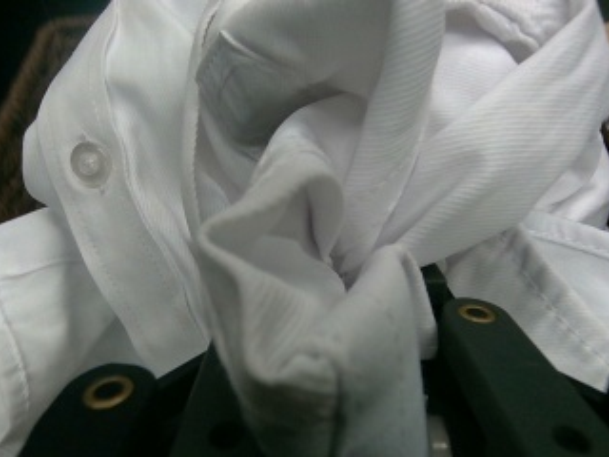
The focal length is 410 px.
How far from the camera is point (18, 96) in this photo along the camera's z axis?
19.8cm

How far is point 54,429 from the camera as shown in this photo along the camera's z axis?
2.12 inches

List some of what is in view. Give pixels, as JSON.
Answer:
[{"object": "white shirt", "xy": [316, 315]}]

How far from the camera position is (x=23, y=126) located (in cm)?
19.4

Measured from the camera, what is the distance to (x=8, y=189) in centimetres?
17.5

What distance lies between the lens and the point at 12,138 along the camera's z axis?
0.603ft

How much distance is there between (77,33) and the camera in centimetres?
24.7
